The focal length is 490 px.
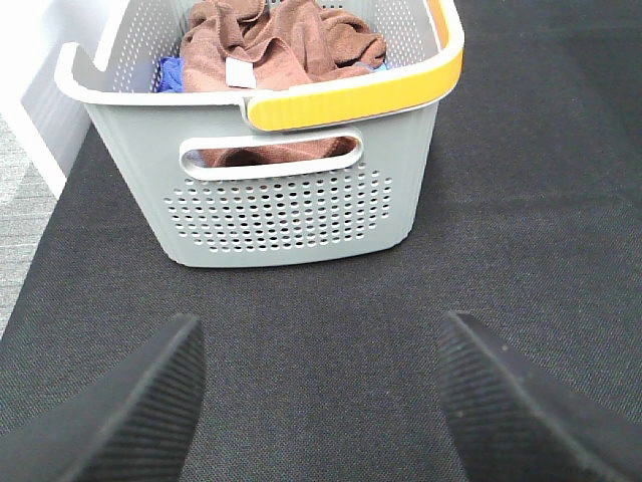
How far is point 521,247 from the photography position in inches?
17.48

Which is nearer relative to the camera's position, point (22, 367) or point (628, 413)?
point (628, 413)

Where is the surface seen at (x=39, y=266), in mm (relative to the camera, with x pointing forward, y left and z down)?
(456, 255, 43)

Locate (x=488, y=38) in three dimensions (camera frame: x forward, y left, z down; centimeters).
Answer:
(66.8, -22.6, -24.1)

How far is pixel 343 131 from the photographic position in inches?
12.43

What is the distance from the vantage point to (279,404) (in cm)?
36.4

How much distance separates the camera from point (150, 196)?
36.4cm

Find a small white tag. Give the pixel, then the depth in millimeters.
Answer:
[240, 75], 468 millimeters

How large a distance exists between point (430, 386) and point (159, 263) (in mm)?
256

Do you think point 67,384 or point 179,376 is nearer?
point 179,376

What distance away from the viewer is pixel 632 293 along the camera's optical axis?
1.341 ft

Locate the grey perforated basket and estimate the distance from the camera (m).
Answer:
[291, 216], 0.385 m

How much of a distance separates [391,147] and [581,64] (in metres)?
0.41

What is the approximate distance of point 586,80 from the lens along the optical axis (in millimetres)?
597

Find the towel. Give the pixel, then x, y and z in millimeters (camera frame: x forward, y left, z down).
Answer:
(216, 54), at (481, 100, -159)

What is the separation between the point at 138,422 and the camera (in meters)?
0.08

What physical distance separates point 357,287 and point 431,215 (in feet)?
0.36

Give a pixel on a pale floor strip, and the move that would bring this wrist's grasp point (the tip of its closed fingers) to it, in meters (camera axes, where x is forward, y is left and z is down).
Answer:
[25,232], offset (1.178, 0.763, 0.003)

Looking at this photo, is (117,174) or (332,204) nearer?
(332,204)

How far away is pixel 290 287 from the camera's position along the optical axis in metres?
0.43

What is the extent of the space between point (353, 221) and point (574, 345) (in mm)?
193

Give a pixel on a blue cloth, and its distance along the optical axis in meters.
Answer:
[169,72], 0.511 meters
